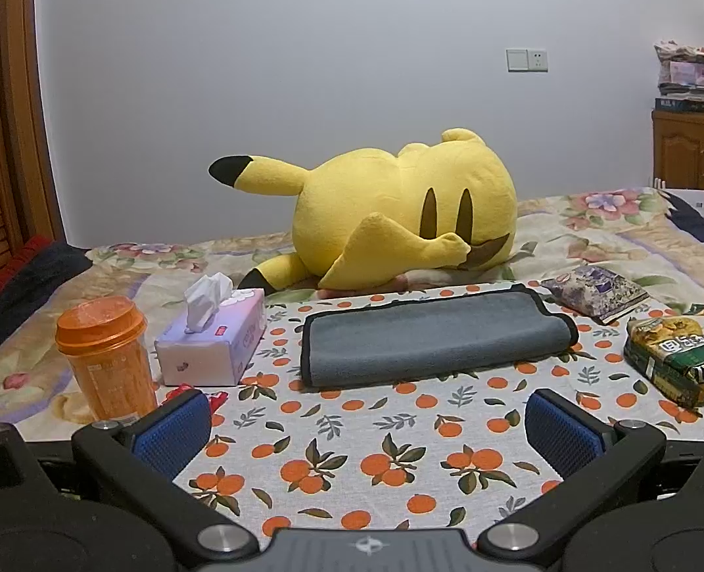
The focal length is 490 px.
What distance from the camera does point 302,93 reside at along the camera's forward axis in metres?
1.71

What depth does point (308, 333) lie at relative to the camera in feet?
1.93

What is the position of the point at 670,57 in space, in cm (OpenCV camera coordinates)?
(130.0, -94.2, 153.4)

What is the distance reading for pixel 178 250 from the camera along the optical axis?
1.06 meters

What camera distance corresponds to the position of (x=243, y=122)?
5.703 feet

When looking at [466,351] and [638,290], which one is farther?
[638,290]

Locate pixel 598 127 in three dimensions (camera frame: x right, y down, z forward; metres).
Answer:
(1.005, -0.652, 1.749)

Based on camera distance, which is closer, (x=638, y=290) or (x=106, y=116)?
(x=638, y=290)

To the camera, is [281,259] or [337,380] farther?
[281,259]

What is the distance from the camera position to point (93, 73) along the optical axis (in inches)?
64.40

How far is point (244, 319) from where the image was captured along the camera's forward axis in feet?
1.79

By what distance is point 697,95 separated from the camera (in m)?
1.42

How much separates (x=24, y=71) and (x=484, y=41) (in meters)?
1.82

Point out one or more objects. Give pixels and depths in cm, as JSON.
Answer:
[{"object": "purple packet", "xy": [597, 289], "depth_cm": 58.0}, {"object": "tissue box", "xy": [213, 338], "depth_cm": 49.5}, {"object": "green snack bag", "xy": [695, 350], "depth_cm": 38.7}, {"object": "yellow plush", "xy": [406, 213], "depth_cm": 77.2}, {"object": "orange cup", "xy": [106, 357], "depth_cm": 35.2}, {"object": "orange-print cloth", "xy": [399, 450], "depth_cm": 38.6}]

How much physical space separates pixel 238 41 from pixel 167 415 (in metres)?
1.82

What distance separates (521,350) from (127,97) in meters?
1.79

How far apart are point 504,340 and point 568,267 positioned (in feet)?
1.20

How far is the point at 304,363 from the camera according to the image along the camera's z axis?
0.50 m
